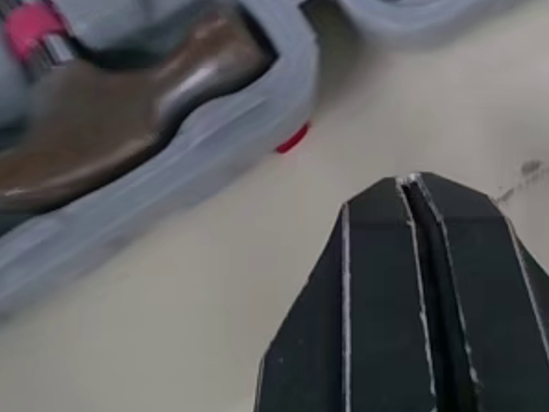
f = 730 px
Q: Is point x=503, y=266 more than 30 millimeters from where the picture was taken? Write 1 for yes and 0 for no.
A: 1
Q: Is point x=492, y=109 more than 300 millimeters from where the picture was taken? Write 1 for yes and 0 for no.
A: 0
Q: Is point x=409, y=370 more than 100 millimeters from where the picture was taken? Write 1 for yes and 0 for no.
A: 0
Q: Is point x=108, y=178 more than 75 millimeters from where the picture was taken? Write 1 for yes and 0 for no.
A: 1
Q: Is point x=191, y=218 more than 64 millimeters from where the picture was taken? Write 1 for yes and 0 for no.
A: 1
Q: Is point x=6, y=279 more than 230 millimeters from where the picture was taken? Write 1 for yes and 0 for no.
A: 0
